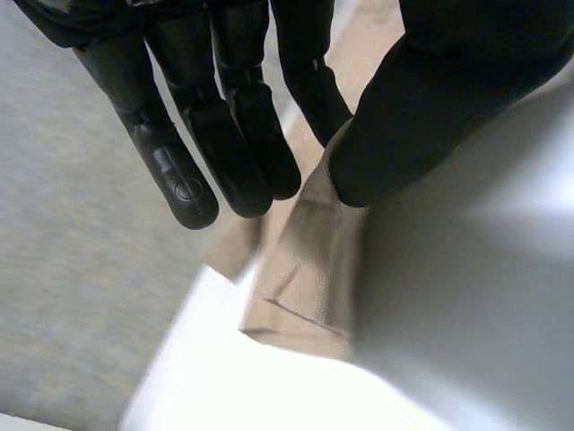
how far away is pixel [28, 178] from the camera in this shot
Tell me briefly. Looks like 56.6 centimeters.
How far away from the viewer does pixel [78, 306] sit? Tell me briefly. 60.2 centimeters.
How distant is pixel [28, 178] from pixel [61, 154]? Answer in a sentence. That's roughly 6.2 centimeters.
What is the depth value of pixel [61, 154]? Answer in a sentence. It's about 58.1 centimeters away.
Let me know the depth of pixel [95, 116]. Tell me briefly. 59.6 centimeters, roughly.
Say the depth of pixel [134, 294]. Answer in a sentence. Its depth is about 63.2 centimeters.
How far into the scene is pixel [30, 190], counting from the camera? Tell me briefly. Roughly 56.8 centimeters from the viewpoint.
